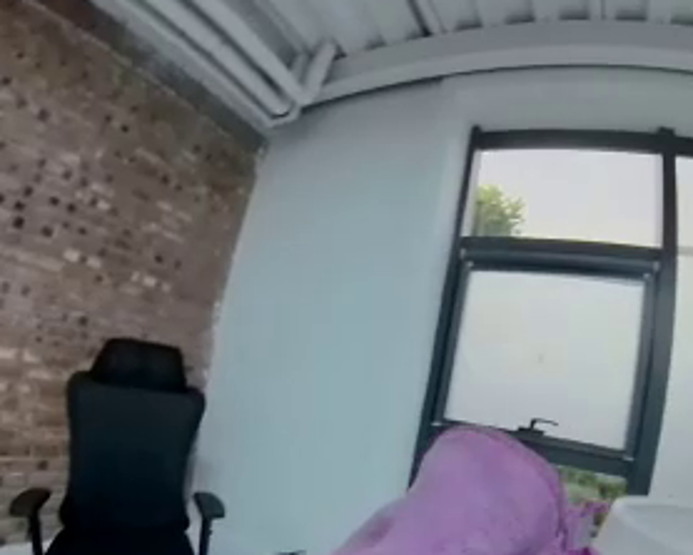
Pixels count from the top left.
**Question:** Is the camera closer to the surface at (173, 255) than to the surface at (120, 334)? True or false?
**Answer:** false

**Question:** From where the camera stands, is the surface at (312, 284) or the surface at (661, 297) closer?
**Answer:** The surface at (661, 297), by the look of it.

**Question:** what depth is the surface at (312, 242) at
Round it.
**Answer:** 1.9 meters from the camera.

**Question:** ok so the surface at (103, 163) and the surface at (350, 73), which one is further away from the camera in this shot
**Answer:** The surface at (350, 73).

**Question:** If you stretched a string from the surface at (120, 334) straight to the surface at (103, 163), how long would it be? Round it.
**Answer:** They're about 0.7 meters apart.

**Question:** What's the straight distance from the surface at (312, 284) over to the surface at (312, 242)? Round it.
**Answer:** That's roughly 0.2 meters.

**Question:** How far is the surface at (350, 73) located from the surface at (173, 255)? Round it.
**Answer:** Somewhere around 1.3 meters.

